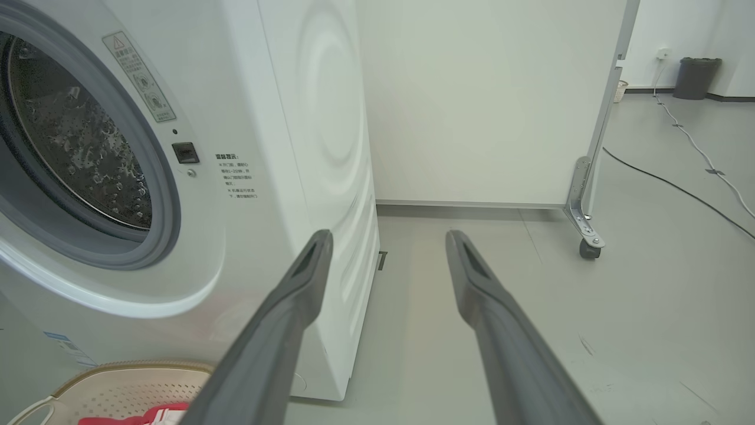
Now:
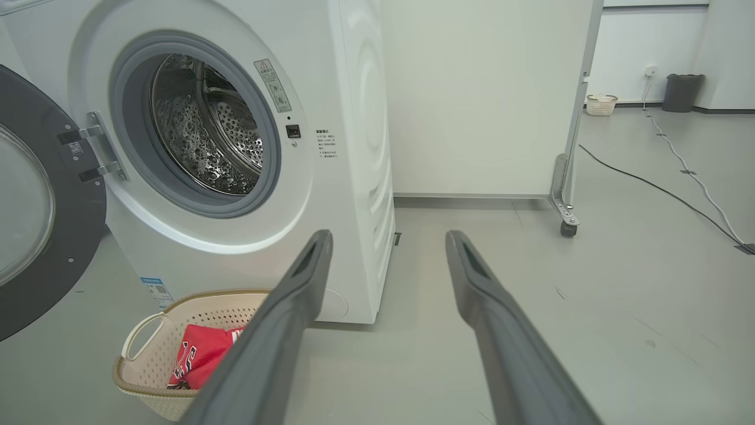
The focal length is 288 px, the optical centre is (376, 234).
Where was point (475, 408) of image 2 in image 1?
out of view
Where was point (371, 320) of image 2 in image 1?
[340, 395]
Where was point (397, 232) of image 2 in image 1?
[383, 251]
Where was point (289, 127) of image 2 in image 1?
[178, 147]
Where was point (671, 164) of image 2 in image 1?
[695, 162]
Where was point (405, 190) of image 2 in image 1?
[392, 196]
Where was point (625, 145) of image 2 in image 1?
[640, 137]
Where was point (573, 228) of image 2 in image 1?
[597, 250]
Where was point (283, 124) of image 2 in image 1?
[168, 142]
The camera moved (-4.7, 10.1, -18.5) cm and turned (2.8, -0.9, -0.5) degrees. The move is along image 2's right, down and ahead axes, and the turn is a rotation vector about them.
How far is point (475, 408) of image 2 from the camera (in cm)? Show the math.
Same point in image 1: out of view, so can't triangulate
Estimated depth ≈ 50.9 cm
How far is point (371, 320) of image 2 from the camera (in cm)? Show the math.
Same point in image 1: (340, 395)
Lens distortion: small
Without the rotation = (340, 395) rotated by (-2.8, 0.9, 0.5) degrees = (342, 413)
Shift in y = 413 - 320 = 93 px
Pixels from centre = 413 - 234 = 179 px
Depth = (focal length × move down - pixels from centre × move ahead) / shift = (288 × 10.1 - 179 × (-18.5)) / 93 = (2908.8 - (-3311.5)) / 93 = 6220.3 / 93 = 66.9 cm
